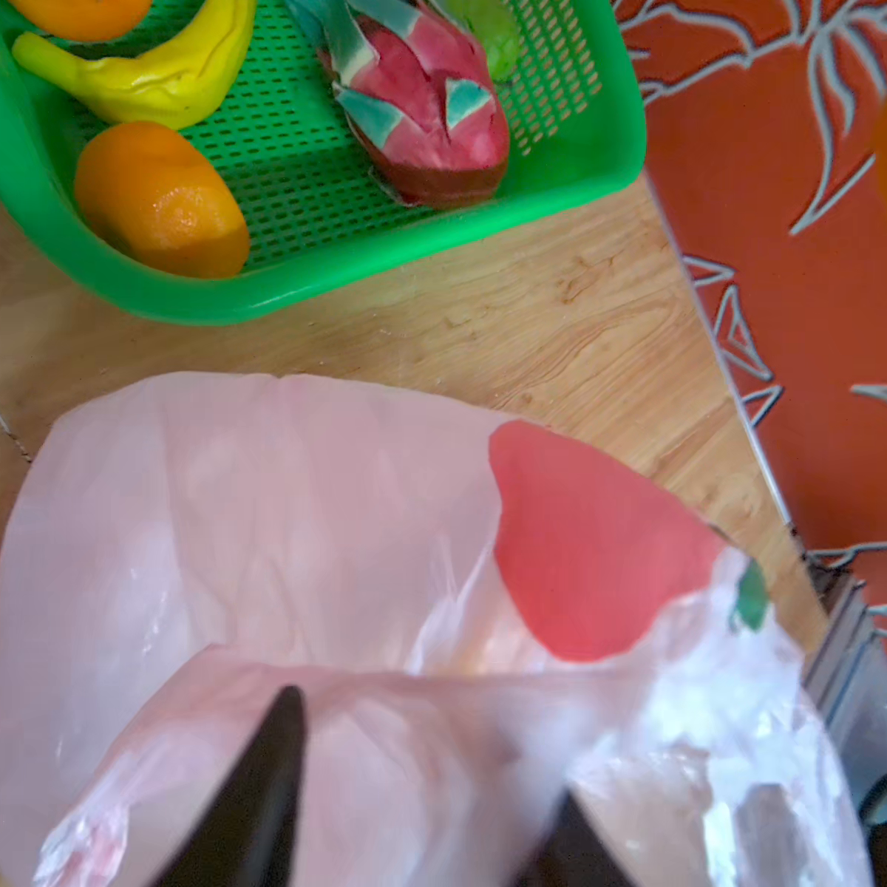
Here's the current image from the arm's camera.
Would the yellow fruit at (154,198) need to be nudged right or left to be horizontally centred in the image? right
The red dragon fruit at (415,94) stays where it is. Does the yellow fruit at (154,198) need to be moved left or right to reach it? right
gripper goes 11 cm forward, fingertips short of the red dragon fruit at (415,94)? (yes/no) yes
Would 12 cm of travel straight ahead put the fingertips short of the yellow fruit at (154,198)? (yes/no) yes
